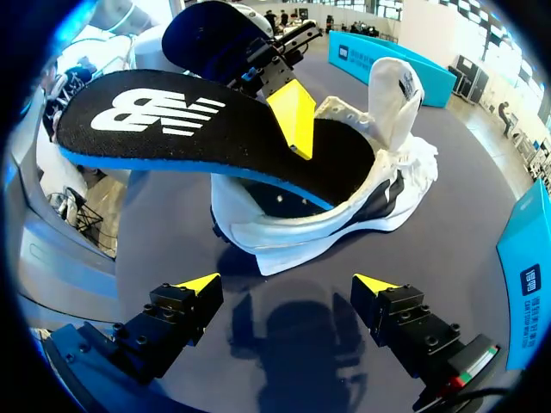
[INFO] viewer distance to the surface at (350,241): 19.4 centimetres.
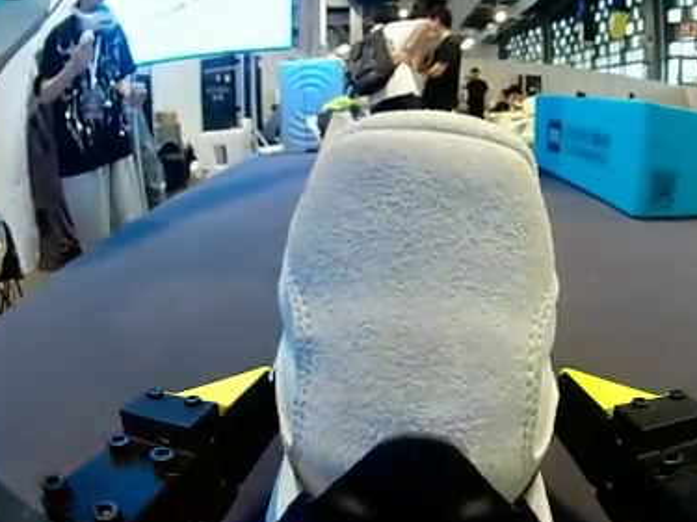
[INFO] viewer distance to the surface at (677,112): 30.5 centimetres.
